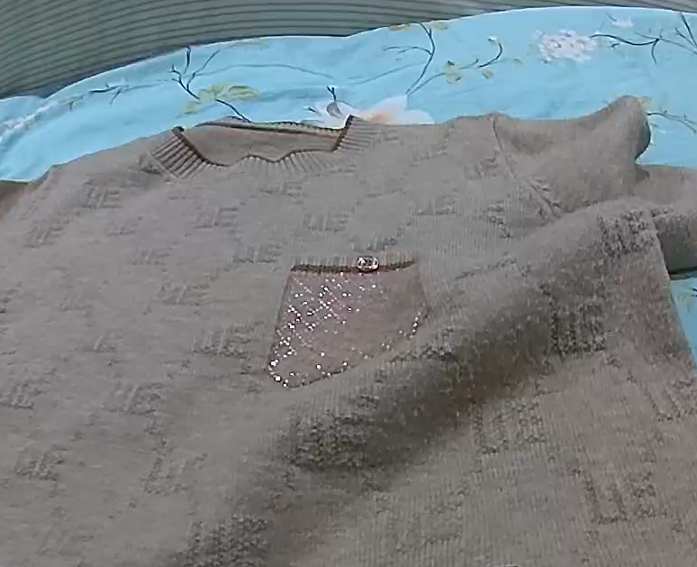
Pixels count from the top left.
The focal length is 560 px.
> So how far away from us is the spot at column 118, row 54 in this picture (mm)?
623 mm.
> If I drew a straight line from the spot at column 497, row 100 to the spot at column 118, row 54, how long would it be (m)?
0.456 m.
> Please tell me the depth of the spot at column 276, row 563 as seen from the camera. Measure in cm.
15.8 cm.
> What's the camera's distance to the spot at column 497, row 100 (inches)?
18.5 in.
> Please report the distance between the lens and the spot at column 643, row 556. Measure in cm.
13.6 cm.
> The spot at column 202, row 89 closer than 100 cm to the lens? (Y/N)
Y.
